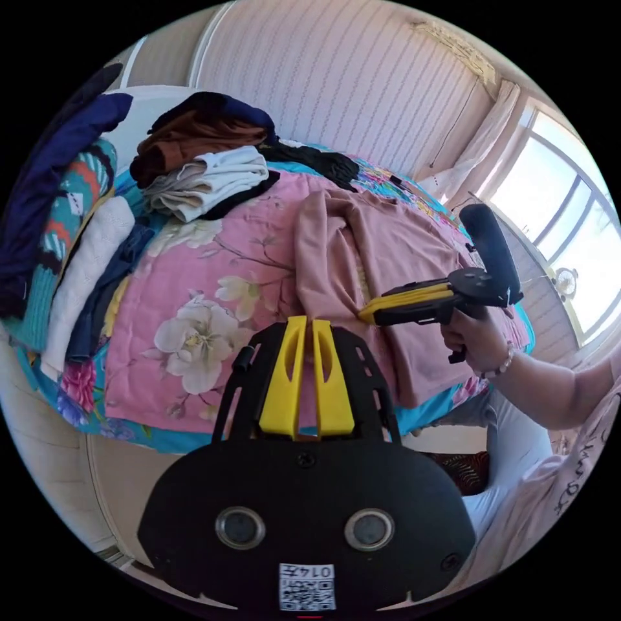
Depth of the pink floral quilt @ <194, 291> from the viewer?
23.1 centimetres

How far does pixel <160, 308> lie from the point of view of this shot?
20.5 centimetres

Tell me if pixel <319, 223> is beyond 64 centimetres from the camera.
No

Check the photo: how much farther is the light pink jacket @ <388, 259> than pixel <288, 419>?
33.5 centimetres

